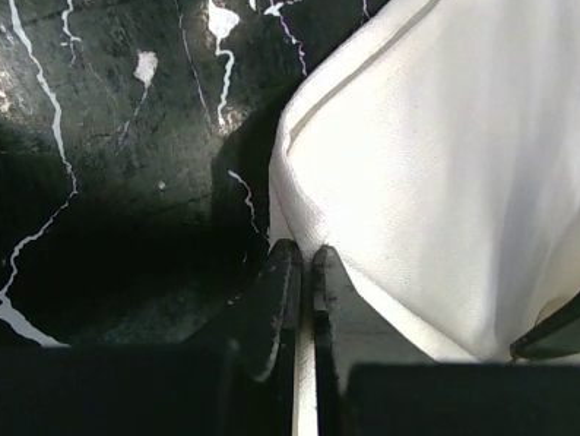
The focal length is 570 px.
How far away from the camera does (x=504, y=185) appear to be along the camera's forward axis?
21.7 centimetres

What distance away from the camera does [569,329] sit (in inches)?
8.81

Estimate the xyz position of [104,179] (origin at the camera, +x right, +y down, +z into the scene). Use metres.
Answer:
(-0.039, -0.008, 0.120)

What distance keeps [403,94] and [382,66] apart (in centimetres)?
1.3

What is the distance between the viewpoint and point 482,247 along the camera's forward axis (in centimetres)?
21.8

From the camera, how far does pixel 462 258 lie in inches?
8.33

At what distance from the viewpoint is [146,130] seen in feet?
0.404

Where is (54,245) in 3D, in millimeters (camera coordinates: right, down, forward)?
(-47, 5, 118)

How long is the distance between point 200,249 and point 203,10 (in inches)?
2.19

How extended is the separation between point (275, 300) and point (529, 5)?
0.158 metres

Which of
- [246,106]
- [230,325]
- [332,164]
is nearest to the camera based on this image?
[230,325]

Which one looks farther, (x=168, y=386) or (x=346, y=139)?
(x=346, y=139)

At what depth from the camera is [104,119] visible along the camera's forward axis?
0.116 metres

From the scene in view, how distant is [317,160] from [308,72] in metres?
0.024

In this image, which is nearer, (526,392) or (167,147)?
(526,392)

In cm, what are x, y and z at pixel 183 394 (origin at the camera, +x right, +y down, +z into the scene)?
(-0.8, 1.3, 4.3)

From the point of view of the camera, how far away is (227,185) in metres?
0.140

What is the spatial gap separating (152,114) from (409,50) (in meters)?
0.083

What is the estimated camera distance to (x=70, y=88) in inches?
4.36

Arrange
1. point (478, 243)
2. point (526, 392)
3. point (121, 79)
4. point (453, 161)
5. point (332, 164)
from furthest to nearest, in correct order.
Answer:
point (478, 243)
point (453, 161)
point (332, 164)
point (121, 79)
point (526, 392)

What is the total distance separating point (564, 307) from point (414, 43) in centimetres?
12.8

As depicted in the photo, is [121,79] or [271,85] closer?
[121,79]

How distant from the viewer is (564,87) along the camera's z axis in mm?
227
